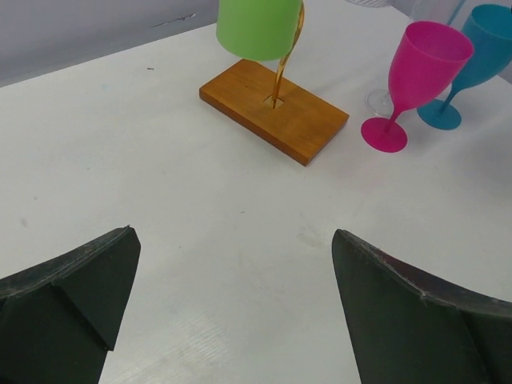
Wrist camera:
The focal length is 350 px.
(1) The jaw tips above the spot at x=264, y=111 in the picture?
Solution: No.
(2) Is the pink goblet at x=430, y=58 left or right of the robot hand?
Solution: Relative to the end effector, the pink goblet at x=430, y=58 falls on the right.
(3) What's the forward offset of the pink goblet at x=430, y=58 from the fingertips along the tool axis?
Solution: In the gripper's forward direction, the gap from the tips to the pink goblet at x=430, y=58 measures 295 millimetres.
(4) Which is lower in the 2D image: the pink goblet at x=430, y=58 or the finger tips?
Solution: In the 2D image, the finger tips appear lower than the pink goblet at x=430, y=58.
